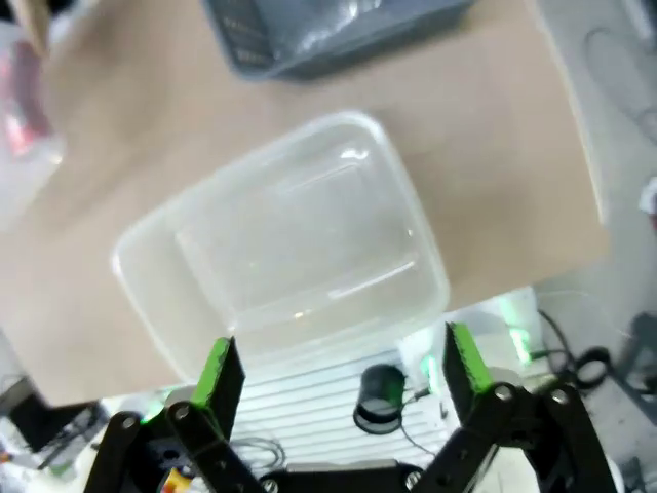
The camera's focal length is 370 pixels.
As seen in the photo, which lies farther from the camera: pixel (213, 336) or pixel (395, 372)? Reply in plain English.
It would be pixel (395, 372).
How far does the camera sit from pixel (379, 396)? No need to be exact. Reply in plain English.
Somewhere near 56 centimeters.
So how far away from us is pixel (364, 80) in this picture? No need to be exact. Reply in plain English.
Depth: 37 centimeters.
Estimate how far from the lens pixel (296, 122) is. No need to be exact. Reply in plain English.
It's about 40 centimeters away.
